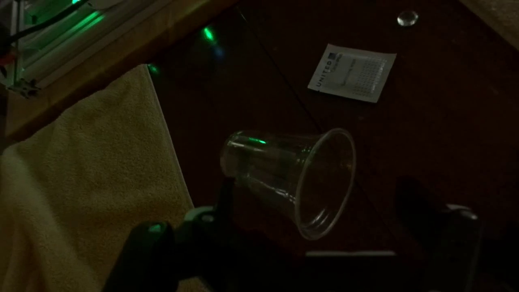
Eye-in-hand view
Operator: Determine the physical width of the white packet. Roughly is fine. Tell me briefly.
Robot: About 0.08 metres, judging by the image.
